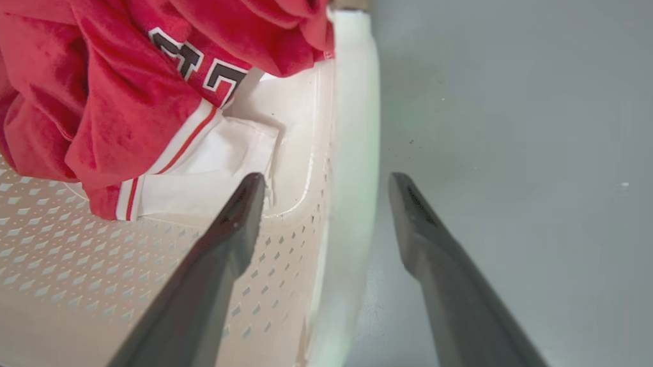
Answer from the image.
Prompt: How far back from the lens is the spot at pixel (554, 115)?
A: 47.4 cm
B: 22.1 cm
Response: B

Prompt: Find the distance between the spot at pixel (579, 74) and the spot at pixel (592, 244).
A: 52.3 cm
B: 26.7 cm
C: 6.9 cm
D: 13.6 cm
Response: D

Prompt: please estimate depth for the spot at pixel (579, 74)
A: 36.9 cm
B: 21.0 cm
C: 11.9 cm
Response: B

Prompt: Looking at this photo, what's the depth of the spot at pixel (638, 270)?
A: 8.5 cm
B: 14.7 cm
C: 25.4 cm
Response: C

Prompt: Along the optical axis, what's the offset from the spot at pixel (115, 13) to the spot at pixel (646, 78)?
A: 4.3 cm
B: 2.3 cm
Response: A

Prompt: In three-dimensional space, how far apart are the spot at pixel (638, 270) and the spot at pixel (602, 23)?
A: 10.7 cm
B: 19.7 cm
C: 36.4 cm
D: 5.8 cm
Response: B

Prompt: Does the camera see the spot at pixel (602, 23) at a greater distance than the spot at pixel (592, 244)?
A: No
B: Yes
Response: A

